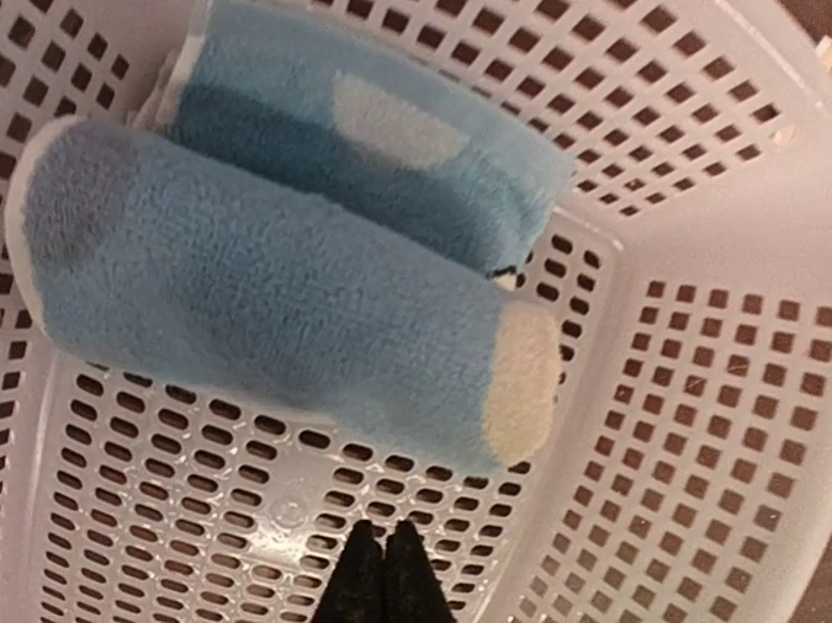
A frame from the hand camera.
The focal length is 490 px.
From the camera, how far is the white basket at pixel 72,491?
14.4 cm.
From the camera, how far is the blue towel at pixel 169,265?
9.1 cm.
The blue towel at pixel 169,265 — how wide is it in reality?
4.5 cm.
